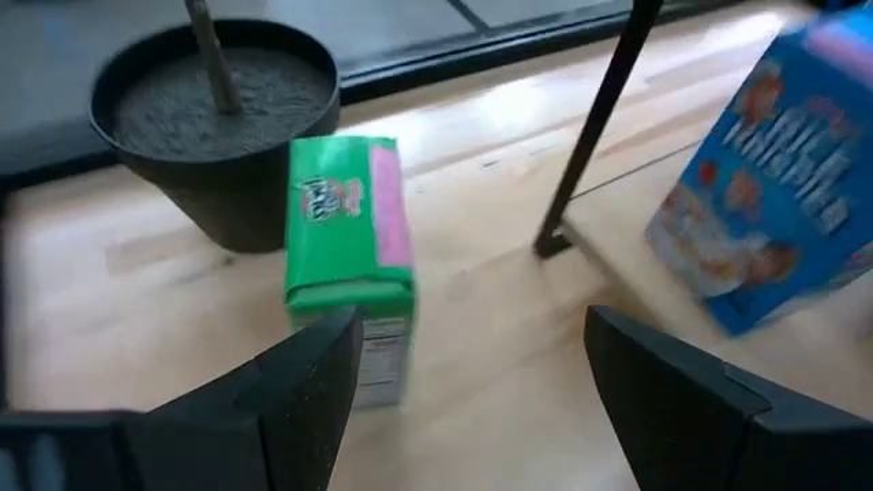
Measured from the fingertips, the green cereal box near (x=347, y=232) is 6 centimetres away.
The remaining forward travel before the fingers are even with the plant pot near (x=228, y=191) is 11 centimetres.
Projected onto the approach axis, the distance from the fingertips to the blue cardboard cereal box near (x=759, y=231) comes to 8 centimetres.
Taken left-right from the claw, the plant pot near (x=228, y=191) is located 11 centimetres to the left.
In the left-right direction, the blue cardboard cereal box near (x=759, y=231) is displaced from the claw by 13 centimetres to the right.
